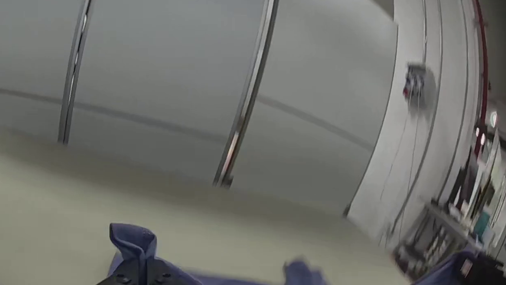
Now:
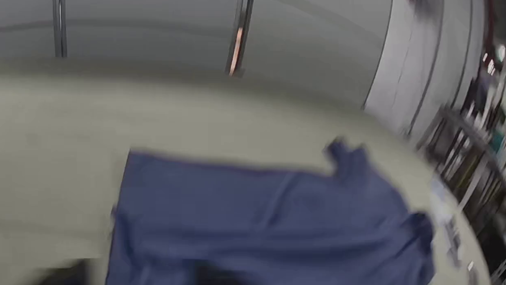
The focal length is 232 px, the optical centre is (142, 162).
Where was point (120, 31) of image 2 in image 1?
[123, 122]
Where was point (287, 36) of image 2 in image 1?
[280, 142]
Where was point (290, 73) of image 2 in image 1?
[279, 178]
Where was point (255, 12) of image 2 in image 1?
[254, 118]
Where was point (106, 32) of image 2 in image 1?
[110, 120]
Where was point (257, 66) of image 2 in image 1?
[247, 170]
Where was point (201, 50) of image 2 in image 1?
[196, 151]
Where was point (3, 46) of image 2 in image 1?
[12, 108]
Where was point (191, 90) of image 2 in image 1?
[174, 212]
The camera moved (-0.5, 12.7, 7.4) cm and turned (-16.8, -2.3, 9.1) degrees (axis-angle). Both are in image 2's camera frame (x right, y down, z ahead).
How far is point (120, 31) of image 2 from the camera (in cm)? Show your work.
Same point in image 1: (123, 122)
Lens distortion: too large to triangulate
Depth by eye ≈ 114.7 cm
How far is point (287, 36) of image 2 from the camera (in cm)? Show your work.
Same point in image 1: (280, 142)
Lens distortion: too large to triangulate
Depth by eye ≈ 105.1 cm
